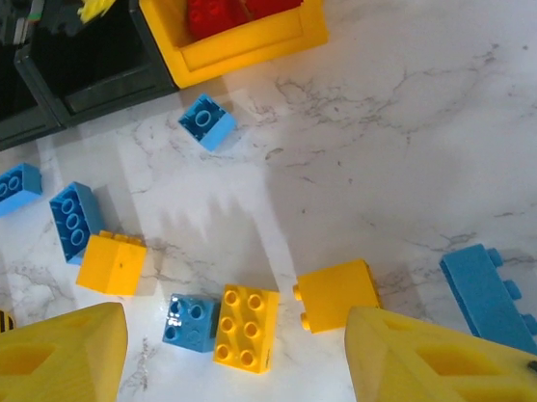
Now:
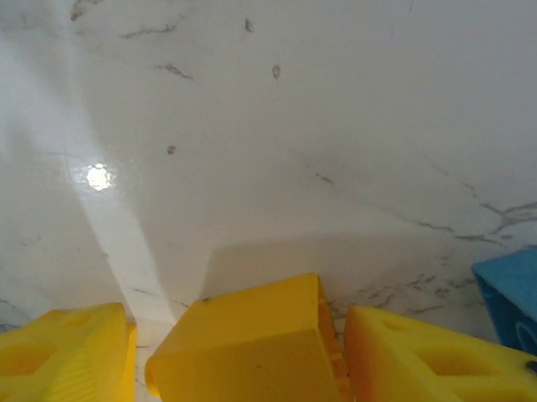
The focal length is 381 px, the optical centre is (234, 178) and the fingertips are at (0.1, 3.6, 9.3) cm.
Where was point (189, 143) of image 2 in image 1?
[311, 208]
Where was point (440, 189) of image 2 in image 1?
[421, 228]
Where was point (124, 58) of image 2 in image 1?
[286, 174]
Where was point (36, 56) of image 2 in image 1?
[248, 172]
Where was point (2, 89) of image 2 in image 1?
[230, 185]
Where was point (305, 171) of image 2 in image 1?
[362, 220]
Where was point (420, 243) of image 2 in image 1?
[415, 252]
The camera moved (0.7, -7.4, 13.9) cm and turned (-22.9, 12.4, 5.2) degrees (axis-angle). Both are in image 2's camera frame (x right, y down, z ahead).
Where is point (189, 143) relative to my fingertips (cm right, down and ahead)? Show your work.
Match in image 1: (311, 208)
Lens distortion: small
With the camera's turn undone = (311, 208) rotated by (22.9, -12.4, -5.2) degrees = (224, 48)
Parallax in y = 48 - 143 = -95 px
Pixels from centre = 48 - 178 = -130 px
Depth = (focal length * move down - pixels from centre * move ahead) / parallax = (381 * (-7.4) - (-130) * 13.9) / (-95) = (-2819.4 - (-1807)) / (-95) = -1012.4 / (-95) = 10.7 cm
Right of the camera = (x - centre x) * depth / focal length = (189 - 234) * 10.7 / 381 = -1.3 cm
Down from the camera = (y - centre y) * depth / focal length = (143 - 178) * 10.7 / 381 = -1.0 cm
From the fingertips = (right, down, depth) - fingertips = (-1.3, -1.0, 10.7) - (0.1, 3.6, 9.3) = (-1.4, -4.6, 1.4) cm
Is that point where the fingertips would close? no
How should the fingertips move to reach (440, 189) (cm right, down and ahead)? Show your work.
Match in image 1: (421, 228)
Lens distortion: small
With the camera's turn undone = (421, 228) rotated by (22.9, -12.4, -5.2) degrees = (328, 61)
Parallax in y = 61 - 189 = -128 px
Pixels from centre = 61 - 178 = -117 px
Depth = (focal length * move down - pixels from centre * move ahead) / parallax = (381 * (-7.4) - (-117) * 13.9) / (-128) = (-2819.4 - (-1626.3)) / (-128) = -1193.1 / (-128) = 9.3 cm
Right of the camera = (x - centre x) * depth / focal length = (440 - 234) * 9.3 / 381 = 5.0 cm
Down from the camera = (y - centre y) * depth / focal length = (189 - 178) * 9.3 / 381 = 0.3 cm
From the fingertips = (right, down, depth) - fingertips = (5.0, 0.3, 9.3) - (0.1, 3.6, 9.3) = (4.9, -3.3, 0.0) cm
Is that point where the fingertips would close? no
